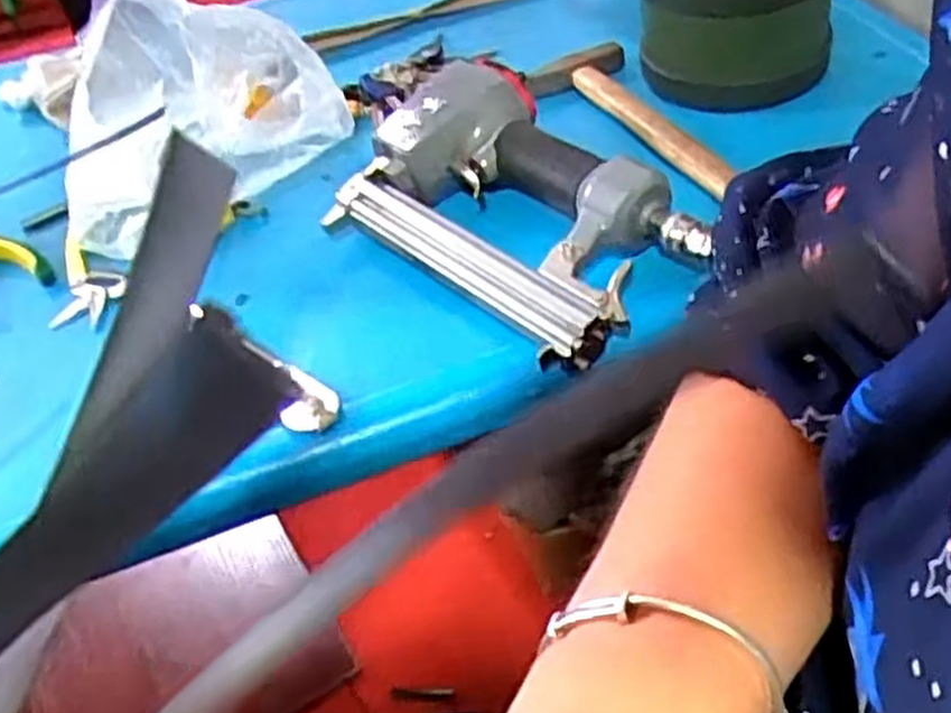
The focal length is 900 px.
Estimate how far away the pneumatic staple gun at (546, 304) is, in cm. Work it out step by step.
Opposite edges: (419, 83), (703, 263)
Real size ≈ 21.2 cm
Size in the image = √((703 − 419)² + (263 − 83)²) = 336 px
Depth = focal length × real size / size in the image = 900 × 21.2 / 336 = 56.8 cm
